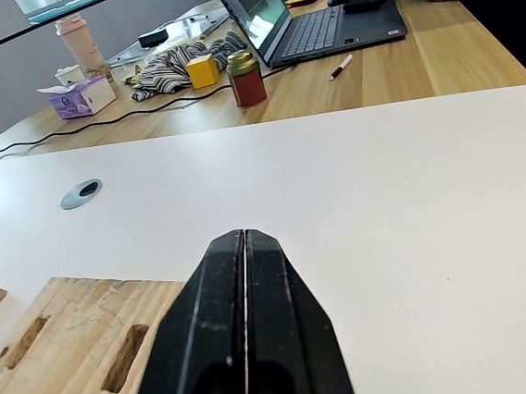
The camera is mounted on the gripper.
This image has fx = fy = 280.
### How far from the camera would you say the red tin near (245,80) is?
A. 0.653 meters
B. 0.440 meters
B

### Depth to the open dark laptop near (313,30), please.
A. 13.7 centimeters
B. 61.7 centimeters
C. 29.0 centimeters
B

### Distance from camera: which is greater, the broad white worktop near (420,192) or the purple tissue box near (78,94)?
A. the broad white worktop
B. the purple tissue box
B

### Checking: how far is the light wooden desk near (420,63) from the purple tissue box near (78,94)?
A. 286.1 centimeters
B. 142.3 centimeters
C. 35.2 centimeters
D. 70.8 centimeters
D

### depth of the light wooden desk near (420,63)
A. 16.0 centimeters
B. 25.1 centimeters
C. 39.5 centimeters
C

